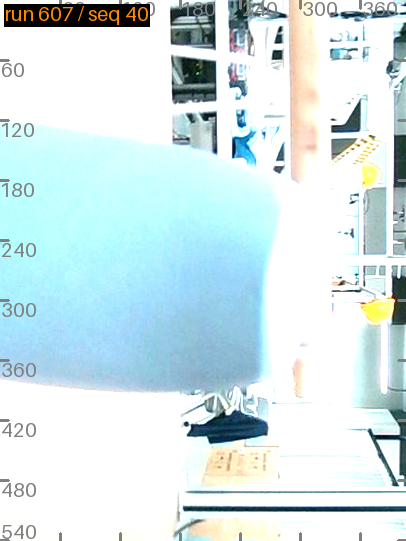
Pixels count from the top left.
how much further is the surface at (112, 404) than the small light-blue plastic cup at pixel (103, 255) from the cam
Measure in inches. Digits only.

15.6

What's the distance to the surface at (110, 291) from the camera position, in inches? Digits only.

5.1

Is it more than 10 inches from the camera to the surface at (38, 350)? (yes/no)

No

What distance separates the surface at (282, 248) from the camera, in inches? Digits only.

5.3

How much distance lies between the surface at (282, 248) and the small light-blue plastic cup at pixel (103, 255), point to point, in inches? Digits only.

1.8

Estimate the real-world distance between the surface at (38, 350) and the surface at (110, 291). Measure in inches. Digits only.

1.0

